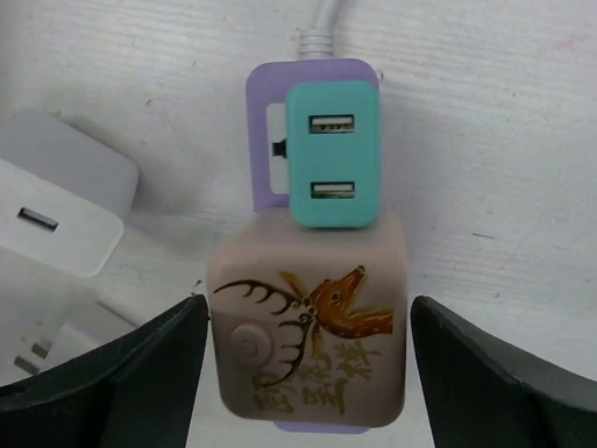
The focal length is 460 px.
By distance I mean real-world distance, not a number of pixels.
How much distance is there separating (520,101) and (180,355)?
6.36 inches

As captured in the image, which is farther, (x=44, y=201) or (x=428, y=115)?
(x=428, y=115)

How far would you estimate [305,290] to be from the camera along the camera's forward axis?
0.122 meters

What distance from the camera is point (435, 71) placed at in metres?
0.187

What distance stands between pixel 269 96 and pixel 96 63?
0.297ft

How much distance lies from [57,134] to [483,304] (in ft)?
0.646

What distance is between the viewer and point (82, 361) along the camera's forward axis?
0.300 feet

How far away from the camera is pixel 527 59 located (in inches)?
7.12

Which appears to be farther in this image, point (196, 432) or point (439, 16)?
point (196, 432)

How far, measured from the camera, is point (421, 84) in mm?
189

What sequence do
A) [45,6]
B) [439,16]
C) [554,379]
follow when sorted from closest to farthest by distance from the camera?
[554,379] < [439,16] < [45,6]

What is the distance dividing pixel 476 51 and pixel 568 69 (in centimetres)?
3.7

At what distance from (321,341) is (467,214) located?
107 mm

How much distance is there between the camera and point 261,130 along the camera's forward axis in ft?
0.560

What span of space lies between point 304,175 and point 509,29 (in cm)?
11.4

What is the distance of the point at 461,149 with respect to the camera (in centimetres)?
19.3

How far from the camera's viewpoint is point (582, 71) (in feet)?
0.587

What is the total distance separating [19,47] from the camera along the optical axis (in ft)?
0.685

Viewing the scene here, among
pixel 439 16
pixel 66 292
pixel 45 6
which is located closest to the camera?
pixel 439 16

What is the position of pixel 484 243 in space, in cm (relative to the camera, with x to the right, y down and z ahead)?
(8.3, 0.9, 20.1)

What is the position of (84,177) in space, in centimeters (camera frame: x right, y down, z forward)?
(-7.9, -1.7, 17.3)

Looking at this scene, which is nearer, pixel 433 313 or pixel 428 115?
pixel 433 313

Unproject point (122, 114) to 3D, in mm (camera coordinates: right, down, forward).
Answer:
(-79, -49, 210)
